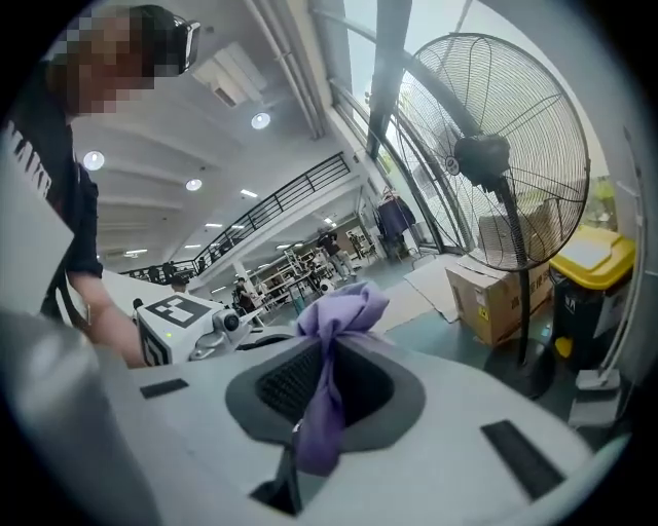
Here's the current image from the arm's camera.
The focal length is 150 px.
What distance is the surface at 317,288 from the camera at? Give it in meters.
around 3.902 m
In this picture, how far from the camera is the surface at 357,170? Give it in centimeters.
around 395.8 cm
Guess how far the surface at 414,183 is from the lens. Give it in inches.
around 88.4 in
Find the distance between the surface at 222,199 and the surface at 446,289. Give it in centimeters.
around 705.9 cm
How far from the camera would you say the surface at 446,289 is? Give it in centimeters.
around 143.5 cm
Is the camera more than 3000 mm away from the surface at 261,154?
yes
